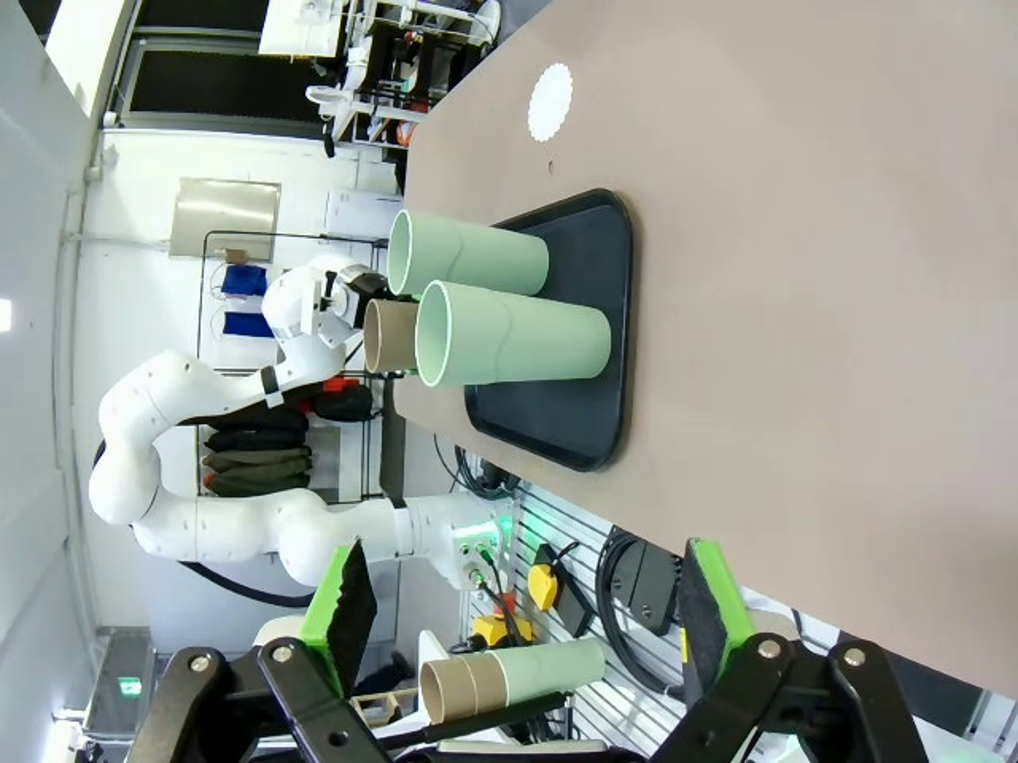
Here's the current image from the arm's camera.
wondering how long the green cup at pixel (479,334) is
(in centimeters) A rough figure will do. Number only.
17
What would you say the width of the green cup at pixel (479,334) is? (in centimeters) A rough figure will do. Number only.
7
